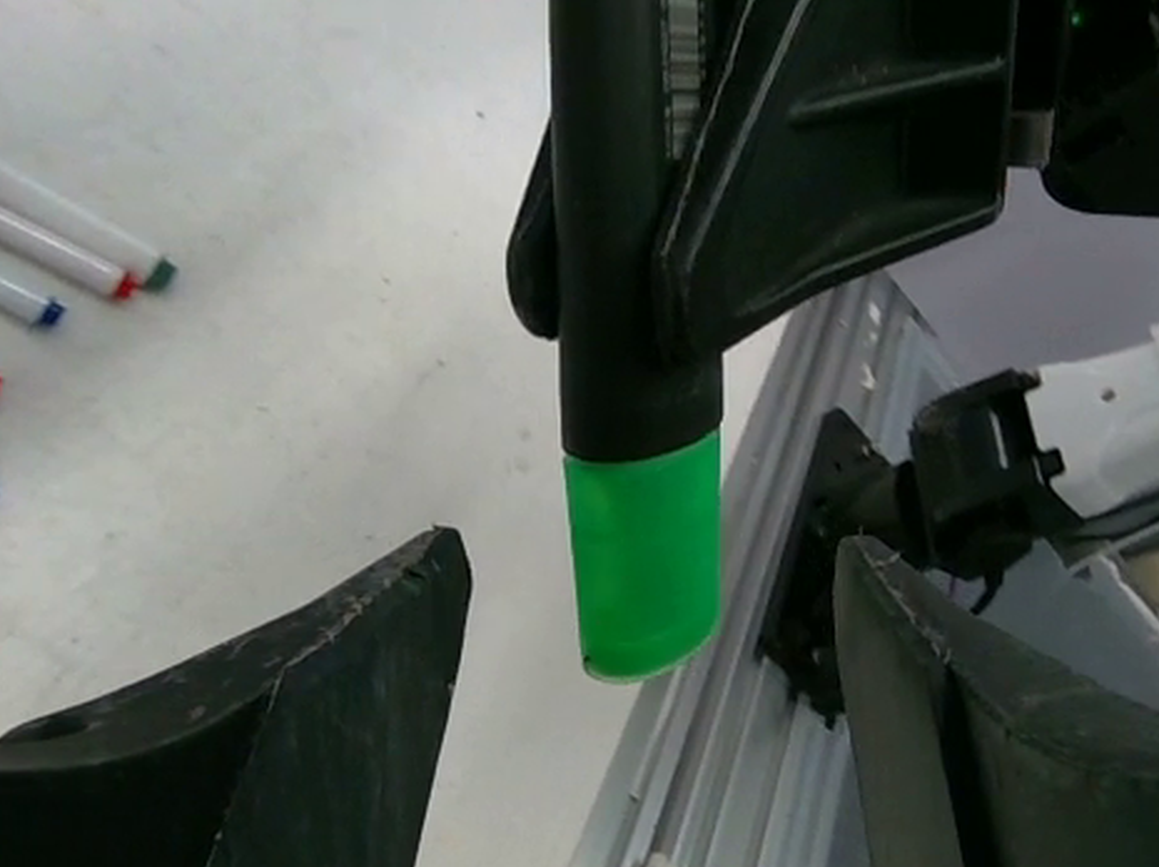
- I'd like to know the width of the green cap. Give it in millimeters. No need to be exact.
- ~19 mm
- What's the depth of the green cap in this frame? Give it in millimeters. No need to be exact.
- ~125 mm
